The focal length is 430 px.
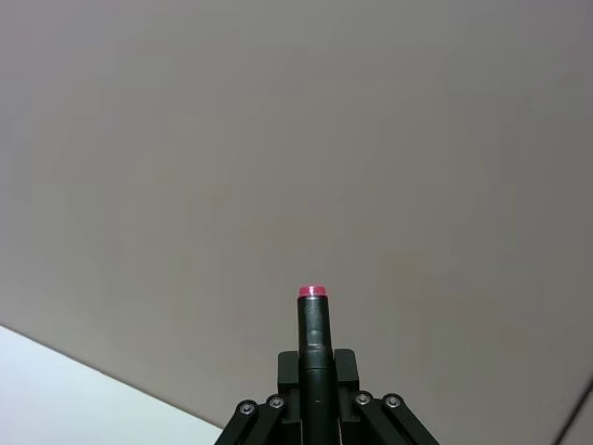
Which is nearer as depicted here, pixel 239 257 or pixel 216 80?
pixel 216 80

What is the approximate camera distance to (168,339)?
386mm

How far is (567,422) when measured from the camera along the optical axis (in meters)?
0.261

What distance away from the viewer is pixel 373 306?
287mm

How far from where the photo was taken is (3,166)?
0.386 meters

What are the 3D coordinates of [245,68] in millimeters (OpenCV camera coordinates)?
(-31, -93, 261)

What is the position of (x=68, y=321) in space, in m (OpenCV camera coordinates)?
(-0.234, 0.102, 0.438)

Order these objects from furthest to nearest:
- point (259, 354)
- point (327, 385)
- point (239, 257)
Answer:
point (259, 354) > point (239, 257) > point (327, 385)

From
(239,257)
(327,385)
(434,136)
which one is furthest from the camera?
(239,257)

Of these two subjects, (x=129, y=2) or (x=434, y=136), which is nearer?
(x=434, y=136)

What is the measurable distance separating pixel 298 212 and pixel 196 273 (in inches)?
4.34

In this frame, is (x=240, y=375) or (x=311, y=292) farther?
(x=240, y=375)

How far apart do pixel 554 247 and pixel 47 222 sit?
0.403 meters

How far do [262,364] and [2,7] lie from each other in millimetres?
335

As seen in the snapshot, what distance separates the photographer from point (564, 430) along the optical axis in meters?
0.263

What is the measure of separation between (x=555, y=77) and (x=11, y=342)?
0.537m

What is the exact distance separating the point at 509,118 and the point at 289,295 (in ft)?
0.601

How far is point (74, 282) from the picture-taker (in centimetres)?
41.0

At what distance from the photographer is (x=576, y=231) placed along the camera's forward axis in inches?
8.58

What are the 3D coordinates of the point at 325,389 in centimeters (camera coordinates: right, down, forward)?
(1.0, 6.0, 15.0)

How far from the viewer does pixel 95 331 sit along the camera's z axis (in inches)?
16.80

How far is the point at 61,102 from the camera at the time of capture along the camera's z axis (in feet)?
1.089

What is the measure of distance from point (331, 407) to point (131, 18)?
0.266 meters
